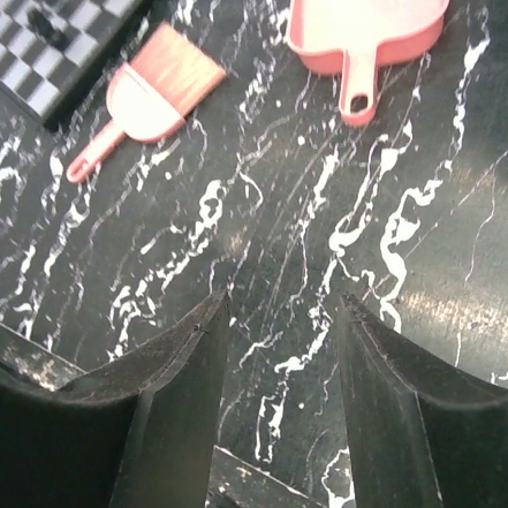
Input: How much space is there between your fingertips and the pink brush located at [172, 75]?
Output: 39.8 cm
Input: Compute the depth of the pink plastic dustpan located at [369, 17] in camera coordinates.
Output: 40.7 cm
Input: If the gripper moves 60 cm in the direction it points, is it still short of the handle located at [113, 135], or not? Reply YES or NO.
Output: NO
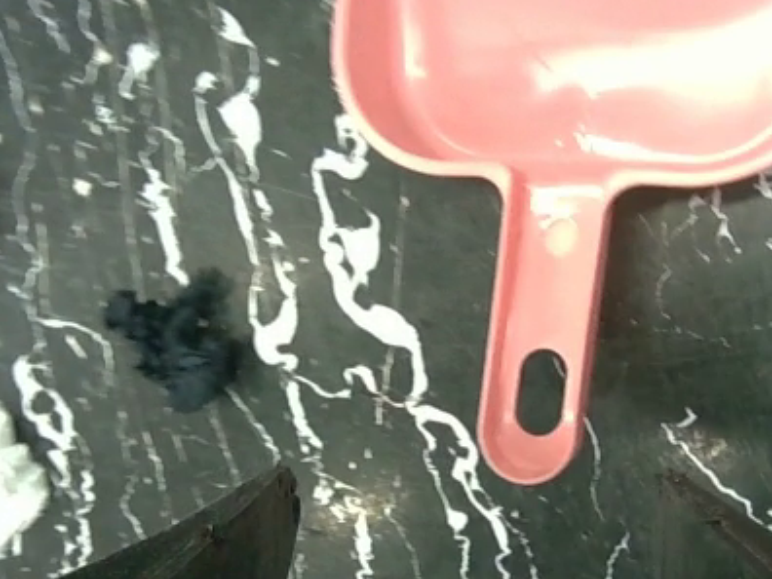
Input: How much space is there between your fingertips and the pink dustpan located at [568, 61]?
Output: 13.7 cm
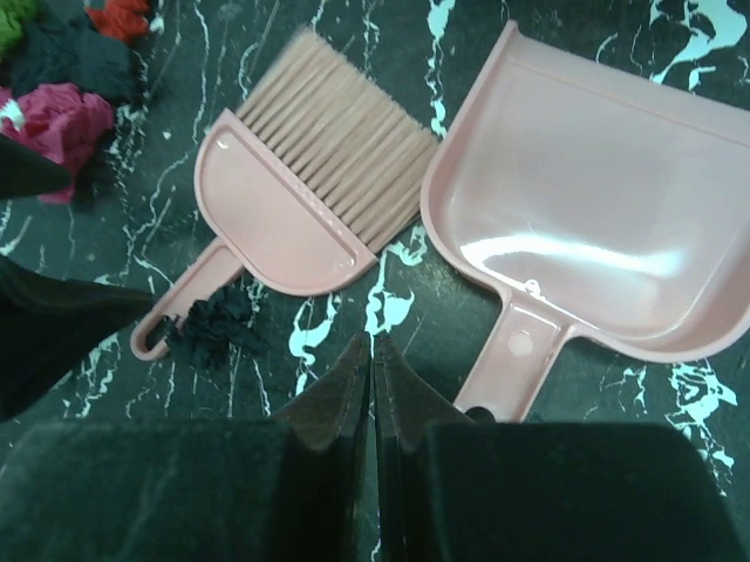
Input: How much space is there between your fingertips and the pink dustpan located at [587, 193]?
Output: 13.4 cm
